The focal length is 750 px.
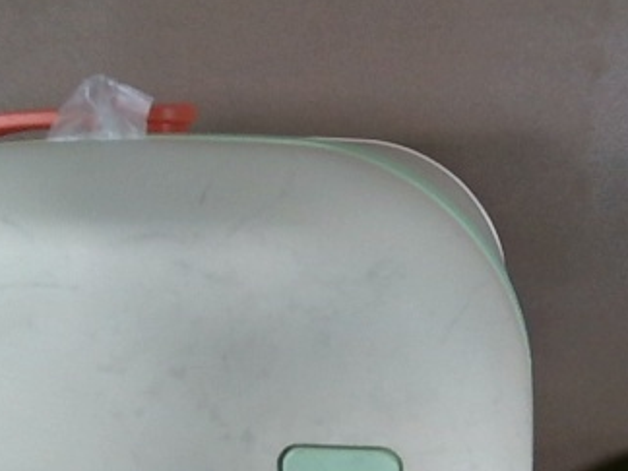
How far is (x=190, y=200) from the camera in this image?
0.153 m

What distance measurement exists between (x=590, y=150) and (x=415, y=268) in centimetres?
18.8

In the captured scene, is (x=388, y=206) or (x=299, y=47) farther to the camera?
(x=299, y=47)

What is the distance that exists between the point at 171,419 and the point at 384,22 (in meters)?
0.215

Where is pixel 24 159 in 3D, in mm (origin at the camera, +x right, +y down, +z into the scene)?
(-62, -16, 169)

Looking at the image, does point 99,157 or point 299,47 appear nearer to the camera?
point 99,157

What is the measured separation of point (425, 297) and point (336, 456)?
0.036 m

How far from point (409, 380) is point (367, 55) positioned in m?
0.205

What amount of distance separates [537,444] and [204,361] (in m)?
0.222

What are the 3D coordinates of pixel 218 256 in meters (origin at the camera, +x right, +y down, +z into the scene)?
(-0.018, 0.005, 0.148)

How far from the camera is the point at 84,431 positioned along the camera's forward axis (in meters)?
0.156

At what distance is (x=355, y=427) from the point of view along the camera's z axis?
5.66 inches

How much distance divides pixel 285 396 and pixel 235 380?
1.1 centimetres

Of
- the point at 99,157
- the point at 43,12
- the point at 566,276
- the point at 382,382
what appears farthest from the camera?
the point at 43,12

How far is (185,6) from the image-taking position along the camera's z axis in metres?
0.335

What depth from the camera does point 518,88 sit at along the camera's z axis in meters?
0.306

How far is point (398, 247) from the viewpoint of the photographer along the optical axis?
0.145 metres

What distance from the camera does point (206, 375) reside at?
0.487 ft

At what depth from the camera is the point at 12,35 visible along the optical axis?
35.5 centimetres

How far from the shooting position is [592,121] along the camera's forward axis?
301 millimetres

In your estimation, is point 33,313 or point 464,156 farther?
point 464,156

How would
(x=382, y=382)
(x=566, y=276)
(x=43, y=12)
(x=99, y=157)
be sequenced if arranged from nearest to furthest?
(x=382, y=382) → (x=99, y=157) → (x=566, y=276) → (x=43, y=12)

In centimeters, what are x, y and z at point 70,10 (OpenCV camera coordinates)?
(-10.6, -9.7, 34.7)
